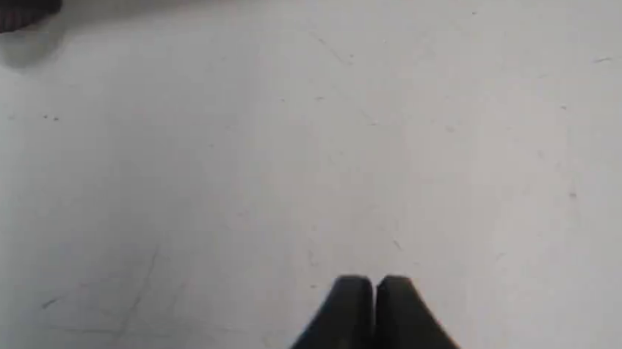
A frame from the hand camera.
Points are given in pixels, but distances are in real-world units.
**Question:** How far does the point at x=142, y=267 sit from the point at x=249, y=117?
**Answer:** about 7.4 centimetres

**Question:** How far away from the viewer does the point at x=432, y=48 sit?
**Answer:** about 27.0 centimetres

**Question:** distance from camera to the point at x=244, y=243?
**Answer:** about 27.4 centimetres

**Question:** How far apart, point to point, are the point at x=244, y=243 and the point at x=255, y=185?
**Answer:** about 2.4 centimetres

